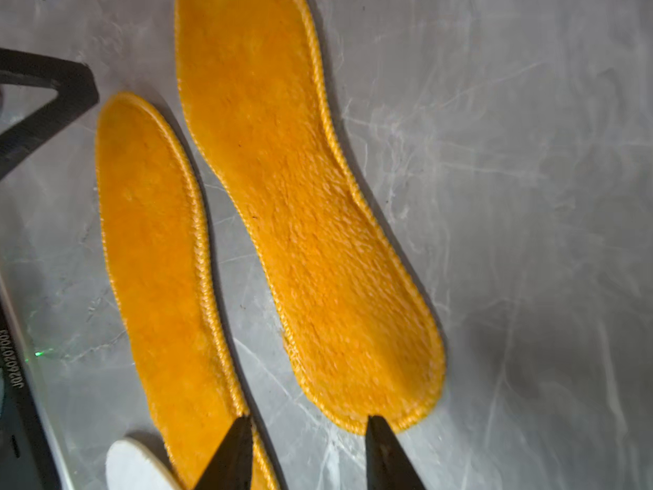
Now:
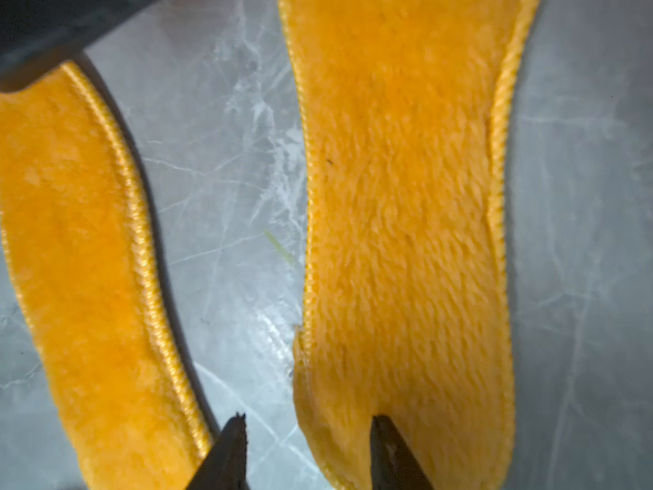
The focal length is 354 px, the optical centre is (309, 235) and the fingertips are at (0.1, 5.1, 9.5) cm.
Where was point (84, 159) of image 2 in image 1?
[164, 184]
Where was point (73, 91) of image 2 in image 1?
[159, 135]
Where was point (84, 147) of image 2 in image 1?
[164, 175]
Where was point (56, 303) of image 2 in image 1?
[138, 287]
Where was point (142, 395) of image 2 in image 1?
[195, 357]
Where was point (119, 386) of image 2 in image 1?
[179, 350]
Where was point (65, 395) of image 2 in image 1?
[141, 354]
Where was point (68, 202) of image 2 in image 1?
[151, 214]
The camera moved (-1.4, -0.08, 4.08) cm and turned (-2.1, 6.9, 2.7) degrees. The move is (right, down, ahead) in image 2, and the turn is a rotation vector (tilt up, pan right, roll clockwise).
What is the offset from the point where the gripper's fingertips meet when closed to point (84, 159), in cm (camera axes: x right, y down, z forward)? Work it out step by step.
Same point in image 1: (164, 184)
Lens distortion: small
With the camera's turn undone = (164, 184) rotated by (2.1, -6.9, -2.7) degrees = (108, 176)
Shift in x = 108 - 84 = 24 px
Pixels from centre = 108 - 309 = -201 px
Depth = (focal length * move right - pixels from centre * move ahead) / shift = (354 * (-1.4) - (-201) * 4.08) / 24 = (-495.6 - (-820.08)) / 24 = 324.48 / 24 = 13.5 cm
Right of the camera: about -8.6 cm
Down from the camera: about -2.7 cm
From the fingertips = (right, down, depth) - fingertips = (-8.6, -2.7, 13.5) - (0.1, 5.1, 9.5) = (-8.7, -7.8, 4.0) cm
If I closed now, would that point be between the fingertips? no
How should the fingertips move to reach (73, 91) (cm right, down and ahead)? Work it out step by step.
Same point in image 1: (159, 135)
Lens distortion: small
With the camera's turn undone = (159, 135) rotated by (2.1, -6.9, -2.7) degrees = (98, 123)
Shift in y = 123 - 91 = 32 px
Pixels from centre = 123 - 235 = -112 px
Depth = (focal length * move down - pixels from centre * move ahead) / shift = (354 * (-0.08) - (-112) * 4.08) / 32 = (-28.32 - (-456.96)) / 32 = 428.64 / 32 = 13.4 cm
Right of the camera: about -8.9 cm
Down from the camera: about -5.1 cm
From the fingertips = (right, down, depth) - fingertips = (-8.9, -5.1, 13.4) - (0.1, 5.1, 9.5) = (-9.0, -10.2, 3.9) cm
If I closed now, would that point be between the fingertips? no
